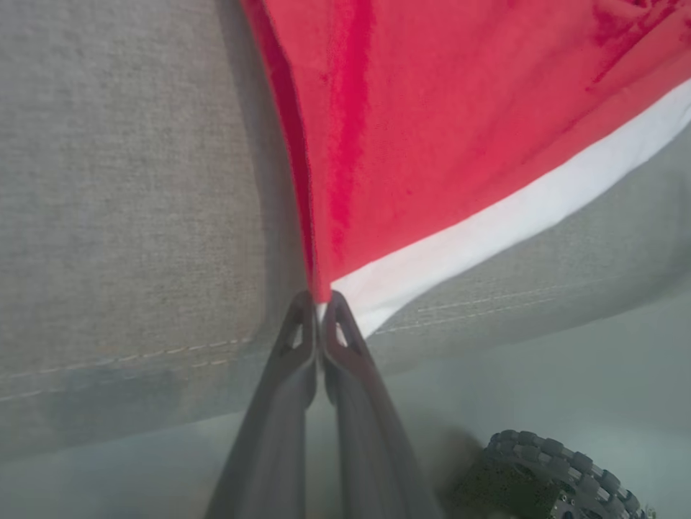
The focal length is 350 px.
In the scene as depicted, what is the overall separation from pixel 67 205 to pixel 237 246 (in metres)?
0.048

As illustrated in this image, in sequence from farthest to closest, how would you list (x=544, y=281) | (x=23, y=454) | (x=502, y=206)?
(x=544, y=281) → (x=502, y=206) → (x=23, y=454)

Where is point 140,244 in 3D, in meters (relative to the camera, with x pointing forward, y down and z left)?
(0.101, -0.005, 0.061)

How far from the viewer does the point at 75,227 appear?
0.093 m

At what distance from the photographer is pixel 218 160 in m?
0.114

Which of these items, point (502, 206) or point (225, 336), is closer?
point (225, 336)

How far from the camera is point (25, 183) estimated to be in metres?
0.088

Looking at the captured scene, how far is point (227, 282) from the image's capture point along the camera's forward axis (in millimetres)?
114

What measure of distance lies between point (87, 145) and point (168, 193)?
0.081 ft

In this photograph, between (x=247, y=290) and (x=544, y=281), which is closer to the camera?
(x=247, y=290)

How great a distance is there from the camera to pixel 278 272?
0.401 feet

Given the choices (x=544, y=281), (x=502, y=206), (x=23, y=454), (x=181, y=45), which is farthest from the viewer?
(x=544, y=281)

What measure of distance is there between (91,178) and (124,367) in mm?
55

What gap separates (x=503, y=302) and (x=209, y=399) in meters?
0.139

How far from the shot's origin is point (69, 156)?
9.4 cm

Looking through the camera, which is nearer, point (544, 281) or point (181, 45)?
point (181, 45)

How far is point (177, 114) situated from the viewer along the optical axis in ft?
0.356

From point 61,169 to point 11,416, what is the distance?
0.068 metres

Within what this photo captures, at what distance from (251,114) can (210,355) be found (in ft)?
0.262

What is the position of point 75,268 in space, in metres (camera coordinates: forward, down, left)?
(0.092, 0.002, 0.075)

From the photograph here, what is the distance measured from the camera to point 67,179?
9.3 cm

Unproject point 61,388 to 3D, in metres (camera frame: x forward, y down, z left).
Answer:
(0.089, 0.035, 0.078)

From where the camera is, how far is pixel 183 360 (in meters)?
0.106
